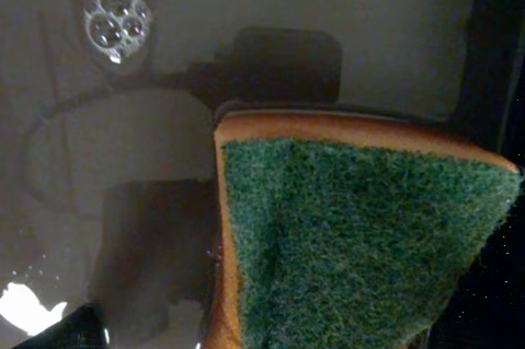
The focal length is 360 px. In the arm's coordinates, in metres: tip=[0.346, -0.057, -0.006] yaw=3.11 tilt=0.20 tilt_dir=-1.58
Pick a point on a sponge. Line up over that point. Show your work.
Sponge: at (358, 269)
Going straight down, the gripper lands at: (268, 319)
Error right in the picture ≈ 0.019 m
Error up in the picture ≈ 0.021 m
Picture right, in the arm's axes = (cos(yaw), sin(yaw)) = (cos(3.11), sin(3.11)) = (-1.000, 0.032)
Picture up, in the arm's axes = (-sin(yaw), cos(yaw)) = (-0.032, -1.000)
Move = error right * picture right + error up * picture up = 0.019 * (-1.000, 0.032) + 0.021 * (-0.032, -1.000) = (-0.020, -0.020) m
Goal = tip + move = (0.346, -0.057) + (-0.020, -0.020) = (0.326, -0.077) m
Length of the move = sqrt((-0.020)^2 + (-0.020)^2) = 0.028 m
Lined up before the move (within 0.02 m)? 0.028 >= 0.02, so no
